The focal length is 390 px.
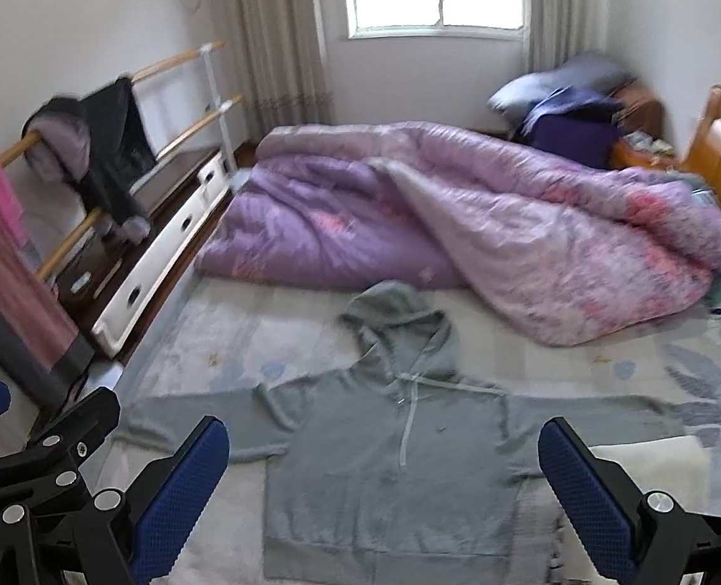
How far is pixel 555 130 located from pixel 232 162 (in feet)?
7.033

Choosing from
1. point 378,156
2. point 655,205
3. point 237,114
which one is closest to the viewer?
point 655,205

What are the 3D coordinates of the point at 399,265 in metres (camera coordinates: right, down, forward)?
(0.101, -0.070, 1.002)

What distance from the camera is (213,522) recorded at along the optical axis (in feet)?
2.011

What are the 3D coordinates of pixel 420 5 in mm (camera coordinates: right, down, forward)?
(449, -2332, 2484)

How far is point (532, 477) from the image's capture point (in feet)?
2.034

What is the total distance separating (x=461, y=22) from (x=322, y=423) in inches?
124.05

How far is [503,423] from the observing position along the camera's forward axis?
721mm

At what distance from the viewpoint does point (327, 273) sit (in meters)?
1.028

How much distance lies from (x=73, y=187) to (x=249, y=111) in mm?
2129

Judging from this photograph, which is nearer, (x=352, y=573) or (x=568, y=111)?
(x=352, y=573)

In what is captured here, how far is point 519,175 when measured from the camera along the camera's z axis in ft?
3.738

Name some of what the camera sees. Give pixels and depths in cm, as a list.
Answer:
- grey zip hoodie (388,470): 67.7 cm
- bed (230,331): 96.8 cm
- purple duvet (444,218): 99.1 cm

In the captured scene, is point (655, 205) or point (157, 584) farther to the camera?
point (655, 205)

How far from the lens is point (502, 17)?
2405 mm

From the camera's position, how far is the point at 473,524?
57.4cm

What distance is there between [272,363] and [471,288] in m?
0.547

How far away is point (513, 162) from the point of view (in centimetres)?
117.1
